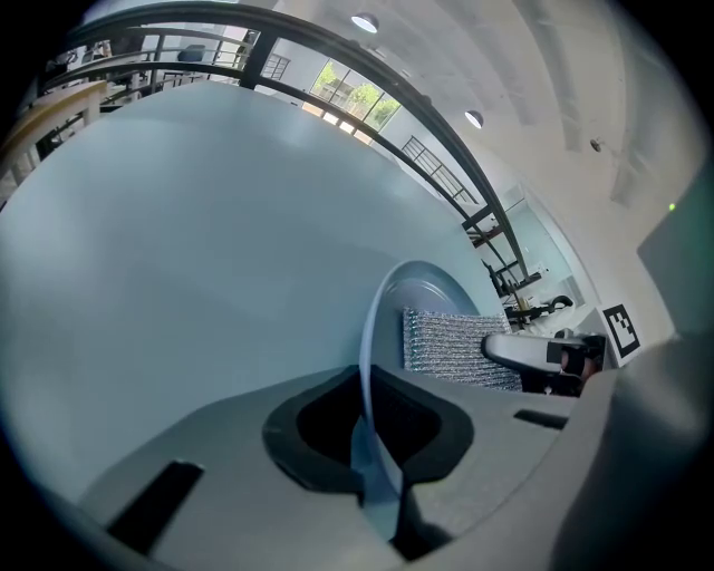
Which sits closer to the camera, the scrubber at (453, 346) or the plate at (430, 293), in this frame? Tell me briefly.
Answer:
I'd say the scrubber.
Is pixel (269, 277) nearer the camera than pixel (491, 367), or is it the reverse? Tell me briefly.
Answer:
Pixel (269, 277) sits closer.
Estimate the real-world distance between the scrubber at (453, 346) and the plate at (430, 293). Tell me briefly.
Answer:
Around 7.5 centimetres.
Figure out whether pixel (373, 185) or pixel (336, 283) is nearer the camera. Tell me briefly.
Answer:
Pixel (336, 283) is closest.
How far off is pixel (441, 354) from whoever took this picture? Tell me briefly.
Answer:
14.2 centimetres, roughly.
